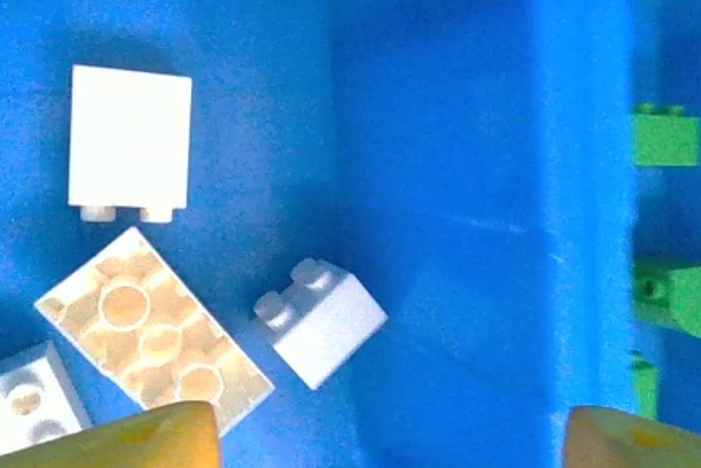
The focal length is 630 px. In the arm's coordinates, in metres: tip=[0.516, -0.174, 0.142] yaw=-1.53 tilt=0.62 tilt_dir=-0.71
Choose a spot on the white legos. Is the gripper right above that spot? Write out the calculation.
White legos: pixel (158, 338)
Going straight down, the gripper lands at: (225, 300)
Error right in the picture ≈ -0.023 m
Error up in the picture ≈ -0.005 m
Picture right, in the arm's axes = (cos(yaw), sin(yaw)) = (cos(-1.53), sin(-1.53)) = (0.041, -0.999)
Picture up, in the arm's axes = (-sin(yaw), cos(yaw)) = (0.999, 0.041)
Move = error right · picture right + error up · picture up = -0.023 · (0.041, -0.999) + (-0.005) · (0.999, 0.041) = (-0.006, 0.023) m
Target = tip + move = (0.516, -0.174) + (-0.006, 0.023) = (0.510, -0.151) m
Length of the move = √((-0.006)² + 0.023²) = 0.024 m
Lined up (within 0.02 m)? 0.024 ≥ 0.02, so no
